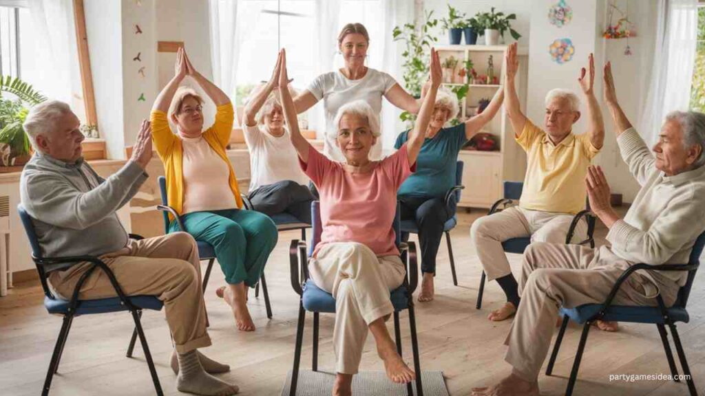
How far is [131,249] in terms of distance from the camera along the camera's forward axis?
330 centimetres

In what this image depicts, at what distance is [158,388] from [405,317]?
5.31ft

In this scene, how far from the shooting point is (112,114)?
5691 millimetres

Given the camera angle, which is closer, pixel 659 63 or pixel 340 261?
pixel 340 261

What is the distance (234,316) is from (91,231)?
4.47ft

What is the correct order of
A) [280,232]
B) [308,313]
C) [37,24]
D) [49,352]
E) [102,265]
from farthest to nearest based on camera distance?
[280,232] → [37,24] → [308,313] → [49,352] → [102,265]

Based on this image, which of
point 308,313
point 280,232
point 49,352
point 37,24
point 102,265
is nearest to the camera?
point 102,265

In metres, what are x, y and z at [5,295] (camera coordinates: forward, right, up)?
(4.77, -2.15, -0.61)

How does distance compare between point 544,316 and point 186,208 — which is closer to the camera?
point 544,316

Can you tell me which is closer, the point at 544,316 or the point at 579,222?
the point at 544,316

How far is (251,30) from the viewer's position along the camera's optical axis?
23.0ft

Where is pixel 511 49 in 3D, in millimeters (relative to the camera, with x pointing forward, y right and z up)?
(4082, 845, 791)

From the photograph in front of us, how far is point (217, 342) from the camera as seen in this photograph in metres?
3.89

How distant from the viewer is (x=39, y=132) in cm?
302

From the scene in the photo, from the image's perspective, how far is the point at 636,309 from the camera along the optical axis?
3.05 m

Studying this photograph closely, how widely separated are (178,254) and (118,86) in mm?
2603

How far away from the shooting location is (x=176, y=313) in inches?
121

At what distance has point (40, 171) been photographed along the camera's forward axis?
299cm

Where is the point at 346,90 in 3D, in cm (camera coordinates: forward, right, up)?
(461, -4, 64)

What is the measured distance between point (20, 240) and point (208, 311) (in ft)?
4.84

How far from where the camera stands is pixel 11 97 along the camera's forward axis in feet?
17.4

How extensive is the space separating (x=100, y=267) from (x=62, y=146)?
20.1 inches

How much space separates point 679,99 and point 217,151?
5387 mm
